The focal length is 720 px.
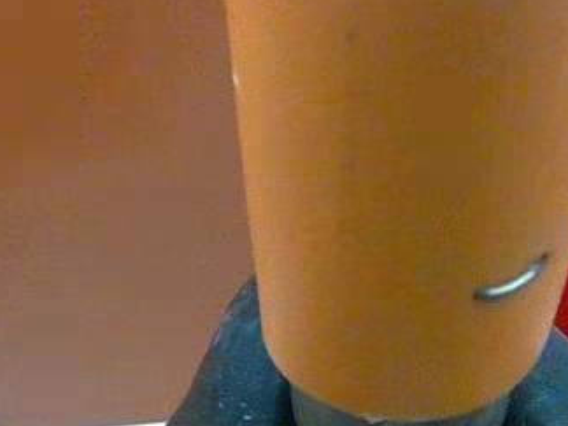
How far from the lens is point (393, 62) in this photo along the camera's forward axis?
0.051 m

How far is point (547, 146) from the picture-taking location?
56mm

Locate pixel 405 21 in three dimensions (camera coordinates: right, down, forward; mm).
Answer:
(8, -13, 50)

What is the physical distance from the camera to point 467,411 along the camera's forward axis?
58 mm

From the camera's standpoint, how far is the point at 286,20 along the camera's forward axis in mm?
54

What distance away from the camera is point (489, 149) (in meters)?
0.054

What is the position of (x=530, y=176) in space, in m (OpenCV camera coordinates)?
(0.020, -0.003, 0.057)

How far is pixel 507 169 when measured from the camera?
5.6cm

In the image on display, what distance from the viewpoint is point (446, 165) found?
5.5 cm

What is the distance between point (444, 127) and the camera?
53mm

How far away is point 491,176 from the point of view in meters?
0.056
